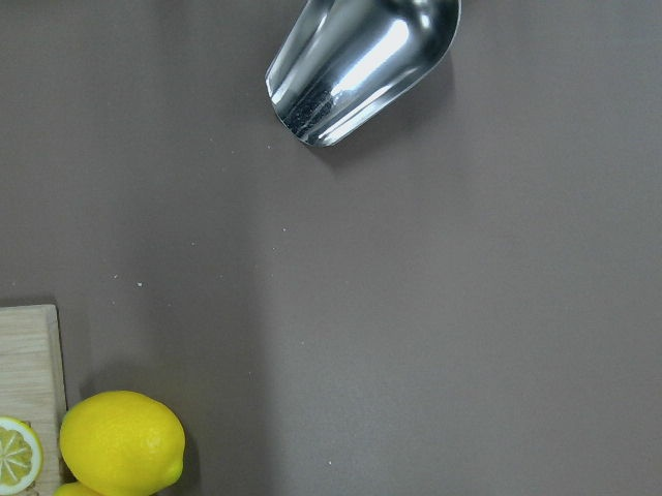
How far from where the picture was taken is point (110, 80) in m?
0.365

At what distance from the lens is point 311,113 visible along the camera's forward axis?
0.346 m

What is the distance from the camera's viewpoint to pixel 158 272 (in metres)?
0.368

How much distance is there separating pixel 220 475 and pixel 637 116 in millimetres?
415

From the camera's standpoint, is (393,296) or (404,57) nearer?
(404,57)

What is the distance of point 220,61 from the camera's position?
1.186 ft

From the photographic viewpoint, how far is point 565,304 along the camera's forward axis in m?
0.358

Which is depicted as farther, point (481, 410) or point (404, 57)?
point (481, 410)

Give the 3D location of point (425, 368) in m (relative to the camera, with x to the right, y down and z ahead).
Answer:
(0.071, 0.093, 0.363)

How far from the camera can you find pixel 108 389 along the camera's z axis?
1.217 ft

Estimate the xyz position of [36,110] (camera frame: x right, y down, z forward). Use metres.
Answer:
(-0.228, -0.105, 0.368)

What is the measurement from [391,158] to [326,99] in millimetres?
65

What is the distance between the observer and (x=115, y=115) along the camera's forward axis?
366 mm

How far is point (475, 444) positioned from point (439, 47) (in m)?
0.291

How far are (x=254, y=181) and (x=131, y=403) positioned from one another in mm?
181

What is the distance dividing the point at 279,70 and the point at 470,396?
0.279 meters

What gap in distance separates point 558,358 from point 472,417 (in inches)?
3.10

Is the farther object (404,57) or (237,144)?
(237,144)

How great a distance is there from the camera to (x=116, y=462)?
310 mm

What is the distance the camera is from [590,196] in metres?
0.355

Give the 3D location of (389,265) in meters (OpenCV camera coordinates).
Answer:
(0.043, 0.014, 0.361)
